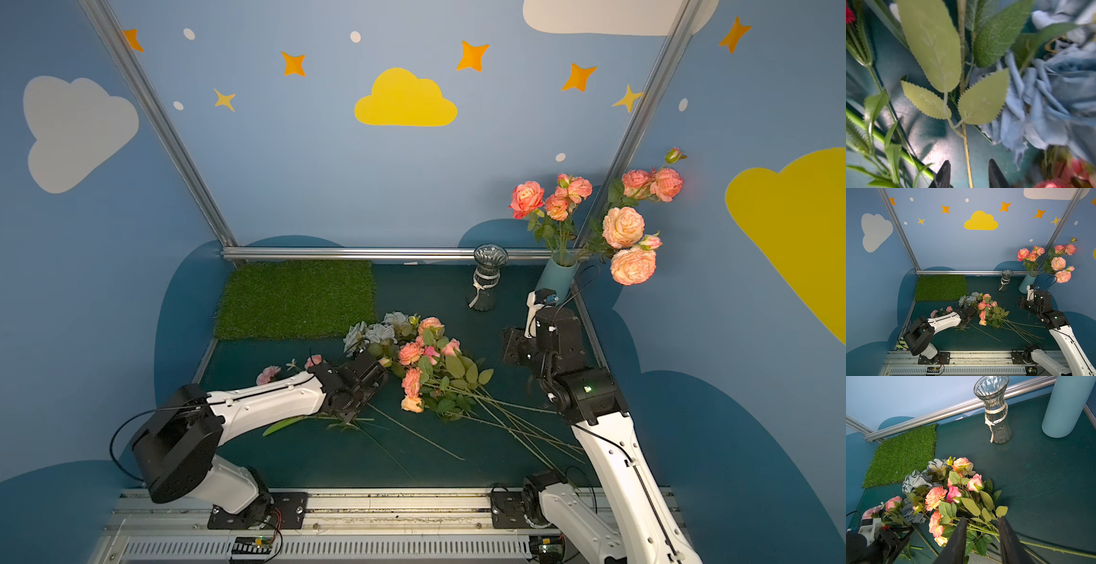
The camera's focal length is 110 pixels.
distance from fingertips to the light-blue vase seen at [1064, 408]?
Around 36.4cm.
